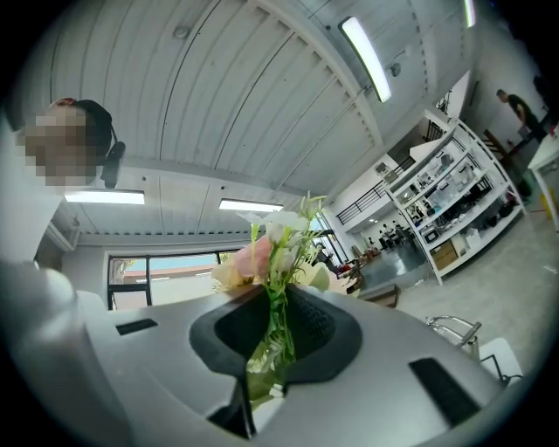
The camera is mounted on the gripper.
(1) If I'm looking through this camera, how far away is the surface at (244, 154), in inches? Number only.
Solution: 65
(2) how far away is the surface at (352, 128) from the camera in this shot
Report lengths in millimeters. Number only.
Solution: 1816
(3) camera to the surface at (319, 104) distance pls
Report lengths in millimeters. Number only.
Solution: 1329
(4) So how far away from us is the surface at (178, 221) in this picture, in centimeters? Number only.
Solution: 215
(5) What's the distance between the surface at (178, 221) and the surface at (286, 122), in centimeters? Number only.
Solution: 250
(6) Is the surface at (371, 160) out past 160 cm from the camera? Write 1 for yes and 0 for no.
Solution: 1
